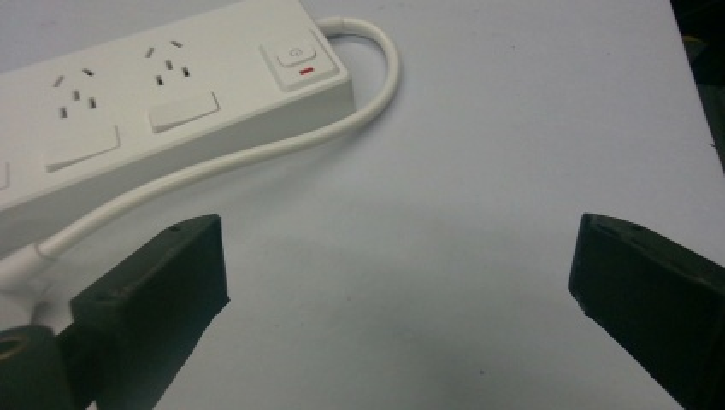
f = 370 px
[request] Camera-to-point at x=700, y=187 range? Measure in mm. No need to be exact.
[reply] 164 mm
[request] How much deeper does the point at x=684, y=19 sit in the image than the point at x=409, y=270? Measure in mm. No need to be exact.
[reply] 824 mm
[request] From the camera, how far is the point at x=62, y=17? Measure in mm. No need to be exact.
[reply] 246 mm
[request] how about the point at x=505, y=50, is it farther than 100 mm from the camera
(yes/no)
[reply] yes
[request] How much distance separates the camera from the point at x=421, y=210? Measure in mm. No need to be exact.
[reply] 163 mm
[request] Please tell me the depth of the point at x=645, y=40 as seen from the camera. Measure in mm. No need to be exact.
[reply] 213 mm
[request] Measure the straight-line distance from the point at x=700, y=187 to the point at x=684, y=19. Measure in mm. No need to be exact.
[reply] 1172 mm
